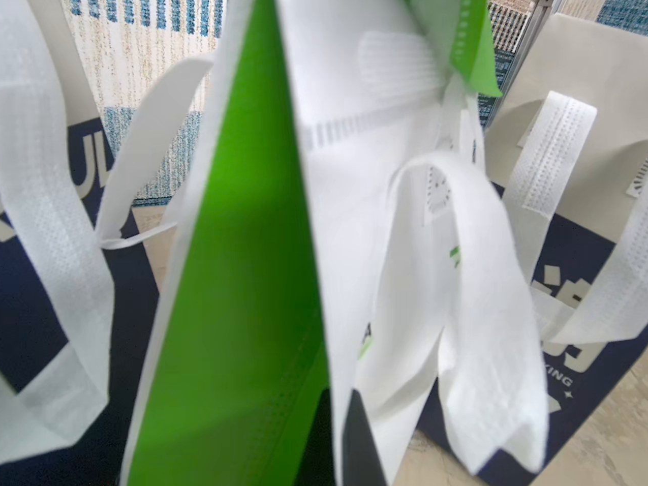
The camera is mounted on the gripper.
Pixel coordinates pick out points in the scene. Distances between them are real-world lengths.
the spot at (292, 455) distance from the spot at (579, 480) ... 30.2 cm
camera range to the spot at (292, 455) ... 8.9 cm
the spot at (611, 163) z-depth ... 16.9 cm
the spot at (579, 480) distance to camera ... 27.0 cm
